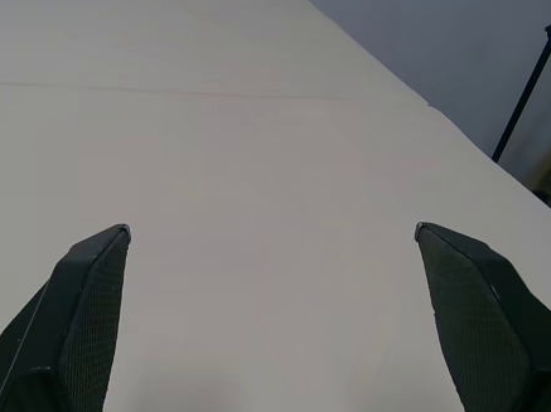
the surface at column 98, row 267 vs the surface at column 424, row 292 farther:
The surface at column 424, row 292.
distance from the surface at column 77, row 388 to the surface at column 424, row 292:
8.7 inches.
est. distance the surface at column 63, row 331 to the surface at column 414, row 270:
9.2 inches.
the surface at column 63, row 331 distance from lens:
3.2 inches.
